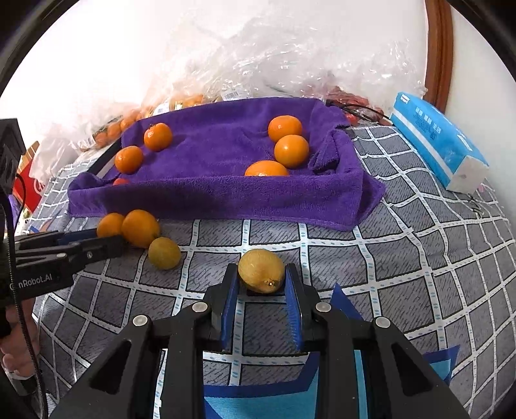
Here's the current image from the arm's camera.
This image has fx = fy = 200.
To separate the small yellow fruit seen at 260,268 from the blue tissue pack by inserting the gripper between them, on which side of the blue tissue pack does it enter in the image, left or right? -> left
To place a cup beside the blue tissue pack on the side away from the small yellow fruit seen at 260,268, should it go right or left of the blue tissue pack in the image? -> right
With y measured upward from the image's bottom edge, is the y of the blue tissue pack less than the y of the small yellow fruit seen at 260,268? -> no
